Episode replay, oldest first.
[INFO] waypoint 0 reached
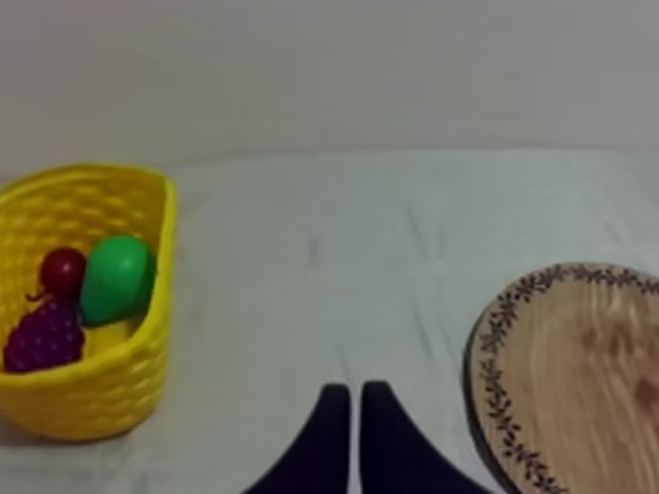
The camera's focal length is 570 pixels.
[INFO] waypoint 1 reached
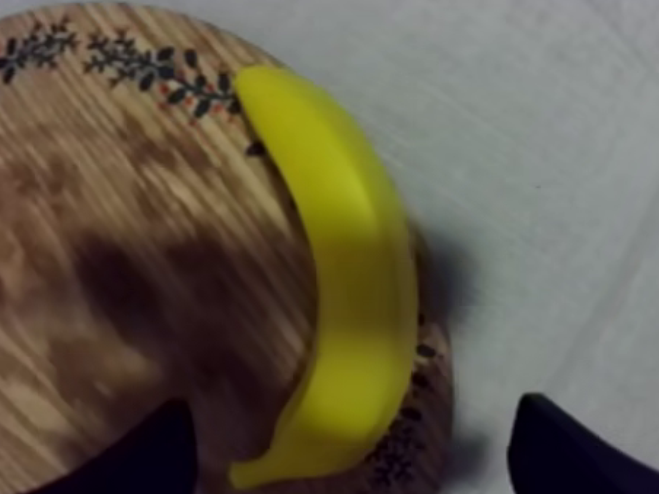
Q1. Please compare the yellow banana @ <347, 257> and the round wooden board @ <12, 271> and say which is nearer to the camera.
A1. the yellow banana

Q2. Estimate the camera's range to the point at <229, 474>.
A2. roughly 223 mm

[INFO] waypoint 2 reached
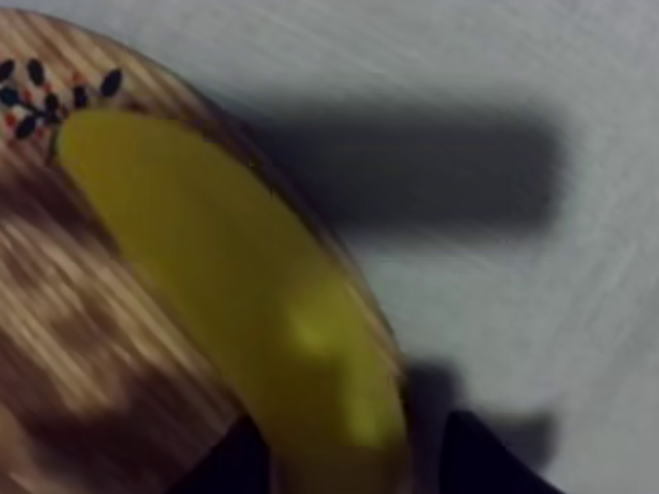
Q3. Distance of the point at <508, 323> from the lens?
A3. roughly 168 mm

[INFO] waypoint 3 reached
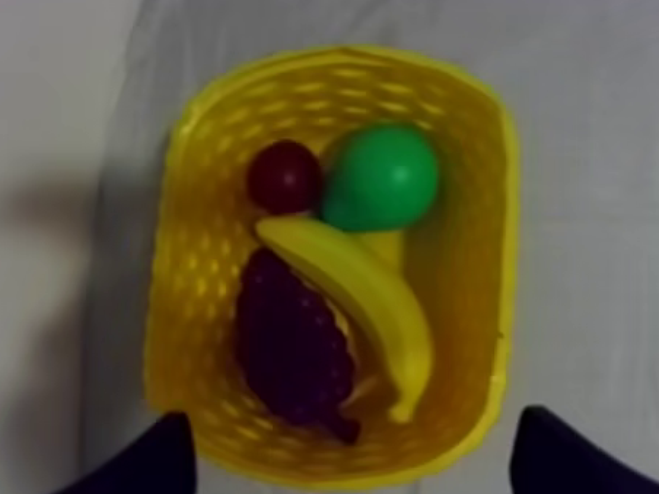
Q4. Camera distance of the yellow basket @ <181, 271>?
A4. roughly 300 mm

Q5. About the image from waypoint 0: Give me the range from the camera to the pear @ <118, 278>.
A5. roughly 425 mm

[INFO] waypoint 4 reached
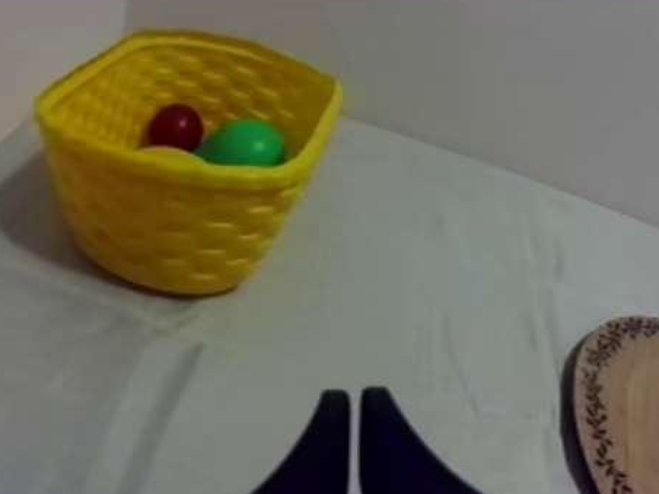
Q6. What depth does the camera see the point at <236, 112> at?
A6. roughly 479 mm

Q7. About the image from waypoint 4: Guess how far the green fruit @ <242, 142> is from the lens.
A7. roughly 404 mm

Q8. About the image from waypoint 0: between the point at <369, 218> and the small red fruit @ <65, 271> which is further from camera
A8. the point at <369, 218>

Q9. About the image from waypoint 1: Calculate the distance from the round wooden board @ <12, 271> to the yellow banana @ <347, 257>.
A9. roughly 151 mm

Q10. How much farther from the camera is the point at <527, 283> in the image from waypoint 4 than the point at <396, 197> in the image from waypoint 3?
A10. 127 mm

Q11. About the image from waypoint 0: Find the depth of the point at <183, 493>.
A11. roughly 353 mm

